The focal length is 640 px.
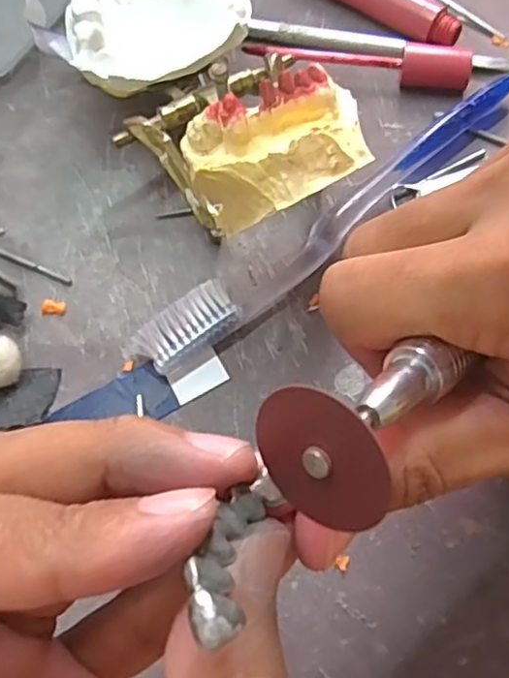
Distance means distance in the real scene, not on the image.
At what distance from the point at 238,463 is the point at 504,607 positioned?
13.0cm

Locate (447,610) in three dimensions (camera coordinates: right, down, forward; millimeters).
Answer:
(59, 83, 196)

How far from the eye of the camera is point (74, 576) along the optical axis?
0.10 metres

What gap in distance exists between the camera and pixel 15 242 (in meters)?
0.26

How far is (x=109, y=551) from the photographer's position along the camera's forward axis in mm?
97

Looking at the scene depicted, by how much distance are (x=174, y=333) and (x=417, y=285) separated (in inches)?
4.77

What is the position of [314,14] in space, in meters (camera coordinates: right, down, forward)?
(0.029, -0.155, 0.295)

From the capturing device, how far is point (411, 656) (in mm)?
192

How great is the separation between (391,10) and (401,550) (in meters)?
0.23

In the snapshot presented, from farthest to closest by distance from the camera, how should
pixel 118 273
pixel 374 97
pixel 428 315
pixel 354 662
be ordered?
pixel 374 97 → pixel 118 273 → pixel 354 662 → pixel 428 315

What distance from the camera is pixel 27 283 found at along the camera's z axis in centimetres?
25.0

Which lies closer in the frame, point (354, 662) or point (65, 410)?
point (354, 662)

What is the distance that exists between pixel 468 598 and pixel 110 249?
177 millimetres

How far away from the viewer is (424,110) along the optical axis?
0.884 feet

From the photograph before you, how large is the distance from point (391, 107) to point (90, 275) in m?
0.15

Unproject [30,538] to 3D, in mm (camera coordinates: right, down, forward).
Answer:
(-32, 28, 96)

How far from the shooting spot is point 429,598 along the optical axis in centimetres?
19.8

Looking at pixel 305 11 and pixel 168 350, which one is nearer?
pixel 168 350

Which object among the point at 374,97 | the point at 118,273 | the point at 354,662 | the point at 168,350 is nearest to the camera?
the point at 354,662

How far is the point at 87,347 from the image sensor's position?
9.38 inches

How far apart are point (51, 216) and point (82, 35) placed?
0.07 metres

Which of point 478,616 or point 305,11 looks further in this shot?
point 305,11

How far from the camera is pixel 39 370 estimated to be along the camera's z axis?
23.5 centimetres
